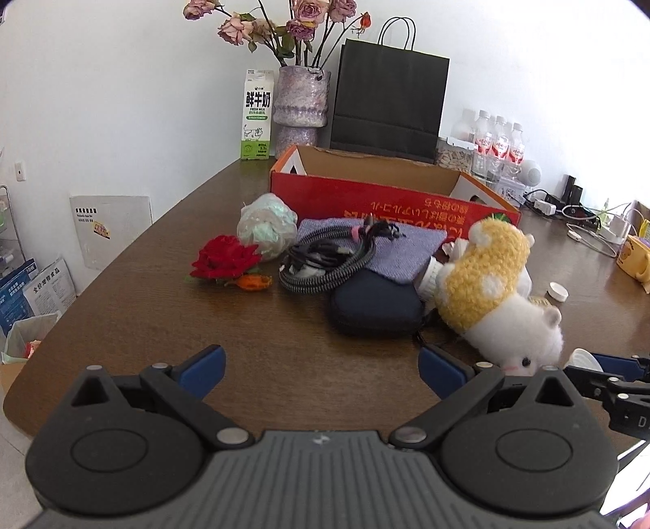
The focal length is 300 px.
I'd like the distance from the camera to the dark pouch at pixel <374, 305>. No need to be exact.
around 22 cm
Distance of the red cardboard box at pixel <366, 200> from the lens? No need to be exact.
around 34 cm
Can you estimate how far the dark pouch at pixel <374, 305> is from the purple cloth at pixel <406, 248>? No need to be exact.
around 8 cm
